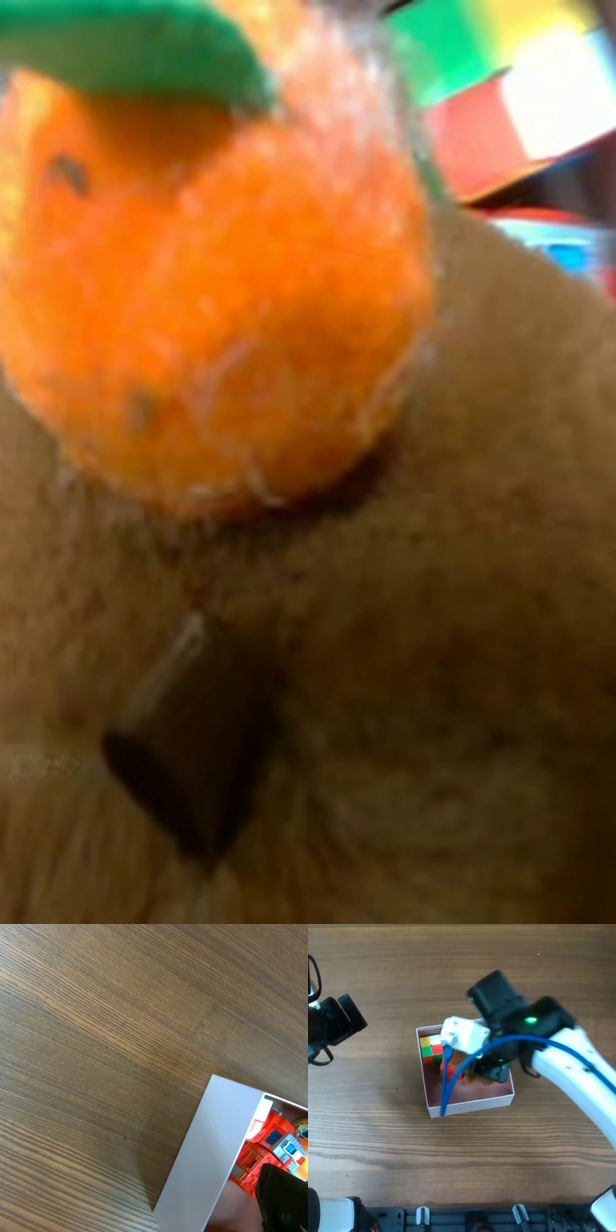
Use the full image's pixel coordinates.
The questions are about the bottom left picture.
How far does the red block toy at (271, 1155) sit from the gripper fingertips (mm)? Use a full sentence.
Measured from the fingertips, the red block toy at (271, 1155) is 243 mm away.

